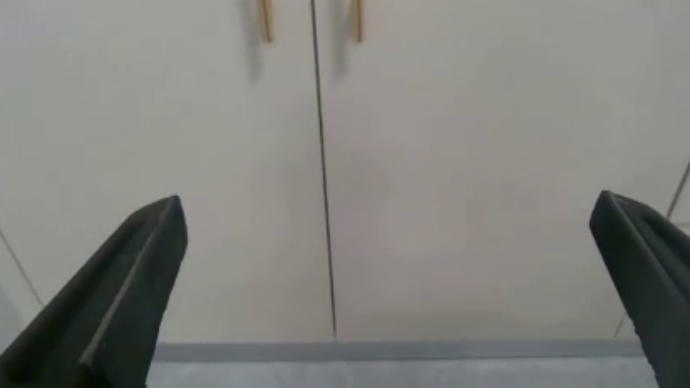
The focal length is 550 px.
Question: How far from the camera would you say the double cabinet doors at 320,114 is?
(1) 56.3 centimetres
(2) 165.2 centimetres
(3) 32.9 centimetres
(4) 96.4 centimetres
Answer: 1

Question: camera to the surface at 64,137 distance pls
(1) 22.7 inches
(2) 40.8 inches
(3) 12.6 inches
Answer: 1

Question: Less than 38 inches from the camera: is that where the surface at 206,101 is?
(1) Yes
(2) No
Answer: 1

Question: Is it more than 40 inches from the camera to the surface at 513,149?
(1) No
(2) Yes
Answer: 1

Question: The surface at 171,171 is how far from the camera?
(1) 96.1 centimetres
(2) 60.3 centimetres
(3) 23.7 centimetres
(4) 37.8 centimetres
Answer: 2

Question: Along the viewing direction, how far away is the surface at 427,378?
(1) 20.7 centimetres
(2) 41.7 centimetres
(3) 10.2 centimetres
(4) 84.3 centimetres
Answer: 4

